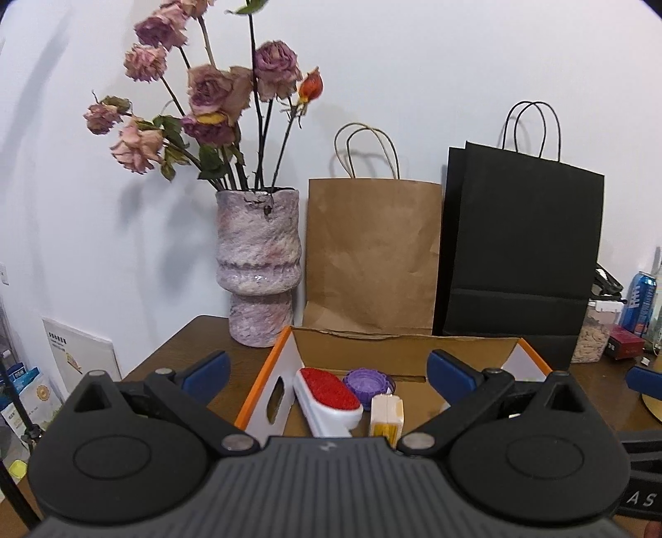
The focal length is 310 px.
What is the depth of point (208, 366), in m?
0.113
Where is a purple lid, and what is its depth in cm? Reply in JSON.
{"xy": [366, 383], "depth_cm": 34.8}
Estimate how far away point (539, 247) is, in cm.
35.8
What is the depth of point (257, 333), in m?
0.456
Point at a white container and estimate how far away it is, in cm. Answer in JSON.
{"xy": [591, 331], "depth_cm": 37.9}
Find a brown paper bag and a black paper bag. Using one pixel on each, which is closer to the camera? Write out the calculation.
Brown paper bag: pixel (373, 232), depth: about 43.8 cm
Black paper bag: pixel (522, 219), depth: about 35.6 cm
Comparison: 35.6 < 43.8
Closer to the camera: black paper bag
